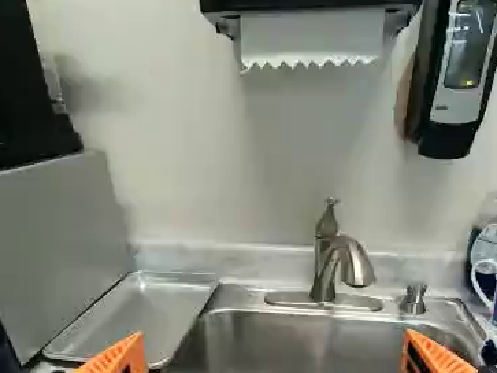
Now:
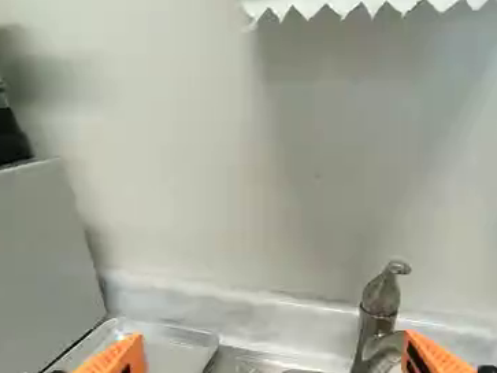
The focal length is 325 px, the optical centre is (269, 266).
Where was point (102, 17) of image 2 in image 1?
[130, 50]
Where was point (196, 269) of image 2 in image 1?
[197, 230]
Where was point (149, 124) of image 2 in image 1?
[163, 123]
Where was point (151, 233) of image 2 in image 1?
[162, 204]
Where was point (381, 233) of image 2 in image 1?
[325, 193]
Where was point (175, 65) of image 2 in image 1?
[183, 83]
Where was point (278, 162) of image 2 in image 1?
[255, 147]
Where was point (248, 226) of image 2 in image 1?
[235, 194]
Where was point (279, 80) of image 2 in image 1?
[254, 93]
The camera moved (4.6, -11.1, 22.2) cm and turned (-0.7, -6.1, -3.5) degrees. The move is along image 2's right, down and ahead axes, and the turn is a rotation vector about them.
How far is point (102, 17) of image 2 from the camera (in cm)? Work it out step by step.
Same point in image 1: (130, 50)
Lens distortion: small
Corrected for the turn = (130, 50) rotated by (0.7, 6.1, 3.5) degrees = (181, 45)
Disparity in x = 181 - 102 = 79 px
Pixels from centre = 181 - 269 = -88 px
Depth = (focal length * move right - pixels from centre * move ahead) / disparity = (325 * 4.6 - (-88) * 22.2) / 79 = (1495 - (-1953.6)) / 79 = 3448.6 / 79 = 43.7 cm
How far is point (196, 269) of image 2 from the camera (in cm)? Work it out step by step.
Same point in image 1: (197, 230)
Lens distortion: small
Corrected for the turn = (197, 230) rotated by (0.7, 6.1, 3.5) degrees = (235, 223)
Disparity in y = 223 - 269 = -46 px
Pixels from centre = 223 - 266 = -43 px
Depth = (focal length * move down - pixels from centre * move ahead) / disparity = (325 * (-11.1) - (-43) * 22.2) / (-46) = (-3607.5 - (-954.6)) / (-46) = -2652.9 / (-46) = 57.7 cm
